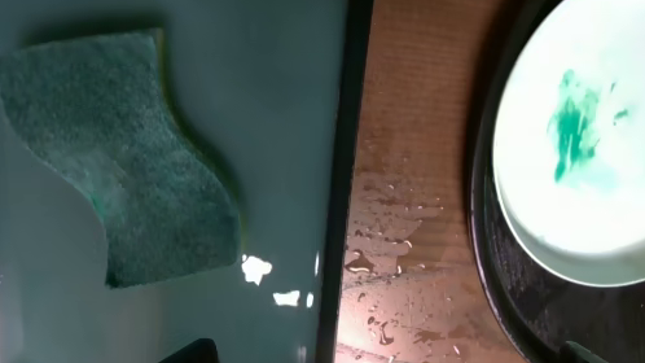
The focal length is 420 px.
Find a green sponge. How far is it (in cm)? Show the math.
Pixel: (79, 86)
Opposite edges: (67, 40), (173, 277)
Span in pixels = sqrt((173 - 67)^2 + (277 - 40)^2) = 260 px
Real span ≈ 11.1 cm
Distance from the camera = focal length * real span / span in pixels = 420 * 11.1 / 260 = 17.9 cm
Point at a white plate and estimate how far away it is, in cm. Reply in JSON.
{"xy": [635, 122], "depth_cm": 25.7}
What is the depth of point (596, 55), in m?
0.239
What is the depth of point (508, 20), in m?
0.231
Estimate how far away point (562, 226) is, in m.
0.266
